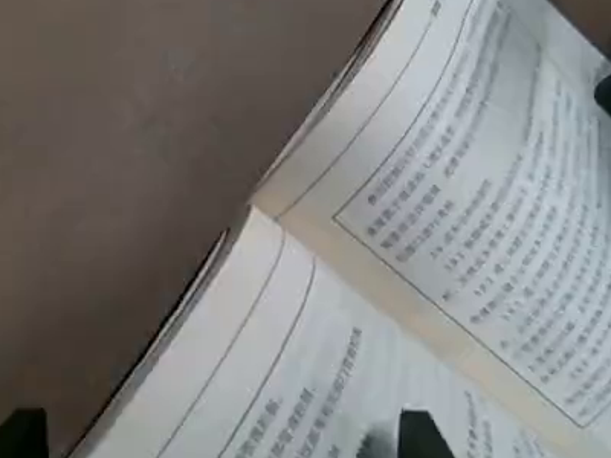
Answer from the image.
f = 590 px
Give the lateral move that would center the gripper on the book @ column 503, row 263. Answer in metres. 0.087 m right
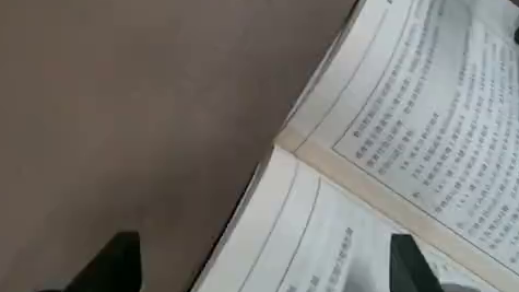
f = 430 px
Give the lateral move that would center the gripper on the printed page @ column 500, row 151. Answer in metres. 0.110 m right
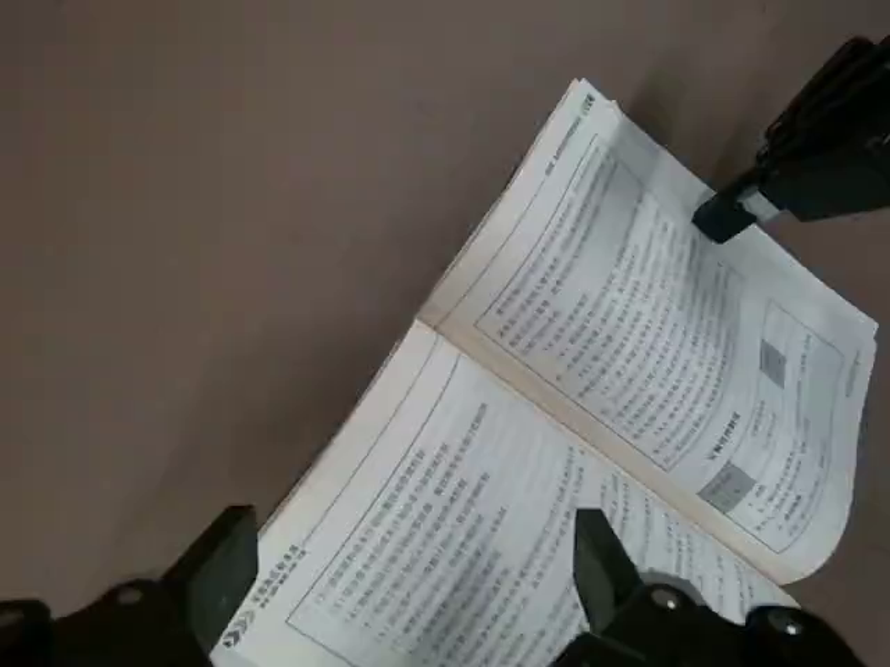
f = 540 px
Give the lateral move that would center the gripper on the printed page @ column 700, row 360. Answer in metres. 0.127 m right
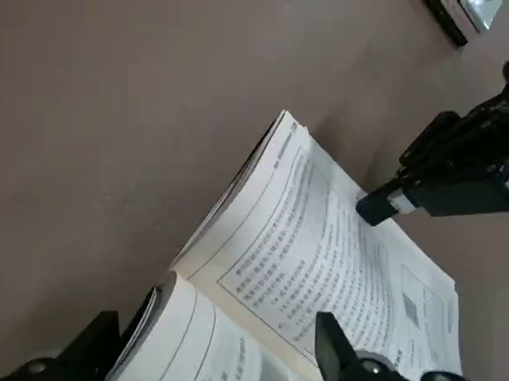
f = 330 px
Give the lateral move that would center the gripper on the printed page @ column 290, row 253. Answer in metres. 0.038 m right
